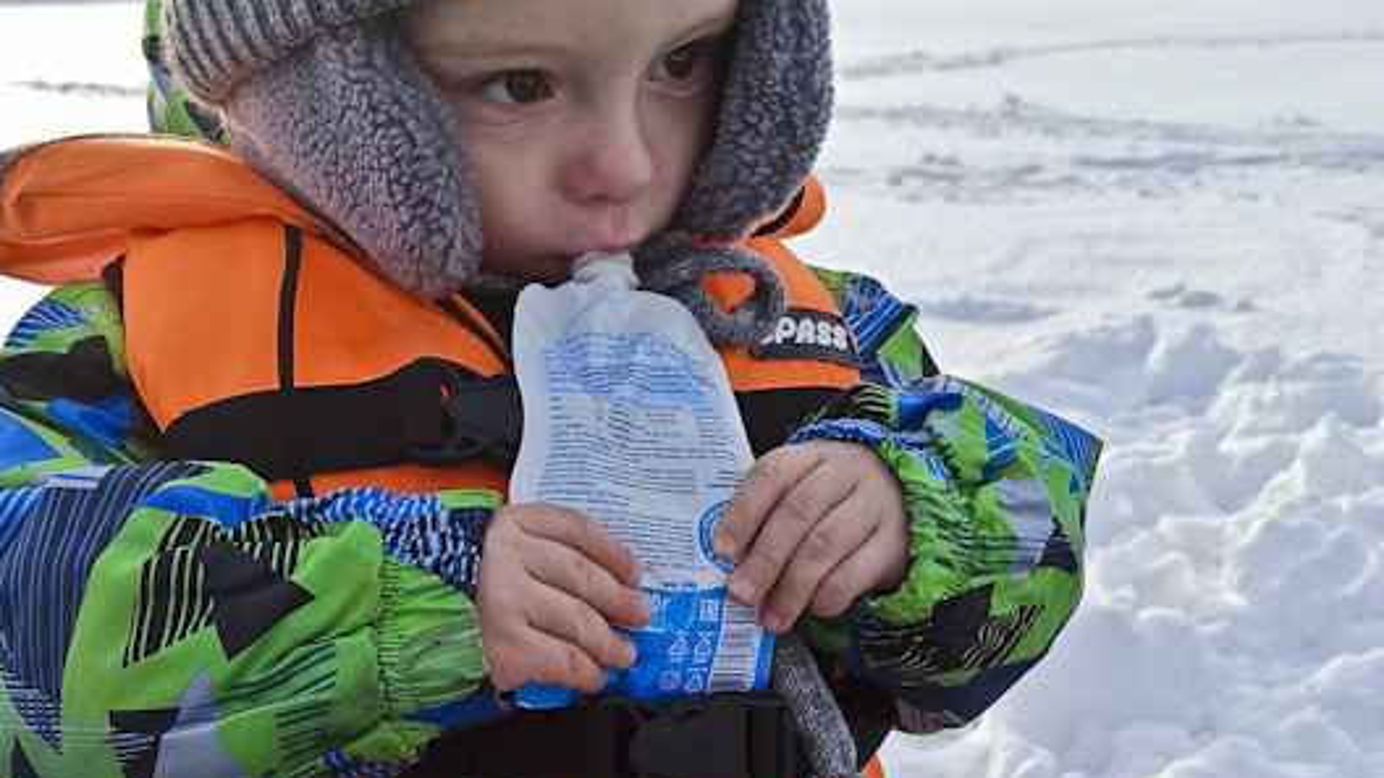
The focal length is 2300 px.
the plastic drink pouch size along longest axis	14 cm
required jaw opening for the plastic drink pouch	8 cm
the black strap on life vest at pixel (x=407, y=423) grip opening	3 cm
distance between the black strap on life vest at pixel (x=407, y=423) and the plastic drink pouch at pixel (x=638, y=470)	8 cm
